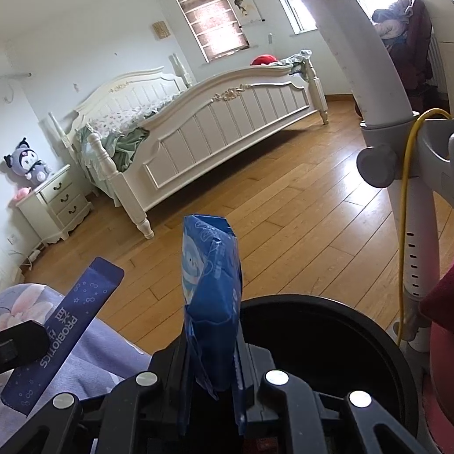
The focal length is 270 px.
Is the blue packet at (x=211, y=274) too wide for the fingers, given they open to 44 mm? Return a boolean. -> false
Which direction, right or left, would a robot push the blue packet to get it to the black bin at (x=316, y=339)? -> right
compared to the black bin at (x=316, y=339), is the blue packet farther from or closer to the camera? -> closer
